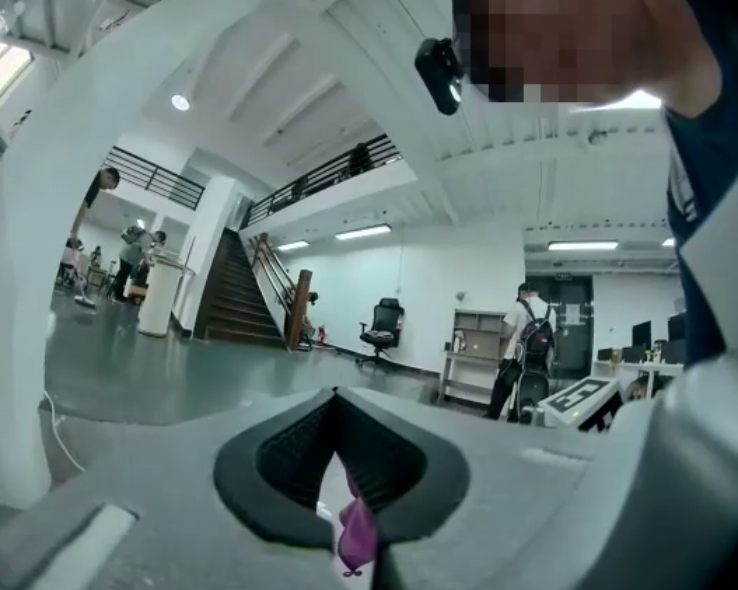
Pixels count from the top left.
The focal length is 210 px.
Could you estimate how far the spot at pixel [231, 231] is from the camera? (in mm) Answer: 5357 mm
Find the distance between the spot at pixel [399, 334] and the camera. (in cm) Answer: 325.6 cm
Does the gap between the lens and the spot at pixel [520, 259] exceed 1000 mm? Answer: yes
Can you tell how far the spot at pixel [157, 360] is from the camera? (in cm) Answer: 95.2 cm
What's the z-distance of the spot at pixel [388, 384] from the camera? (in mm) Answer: 2140 mm
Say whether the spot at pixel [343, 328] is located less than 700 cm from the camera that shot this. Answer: yes
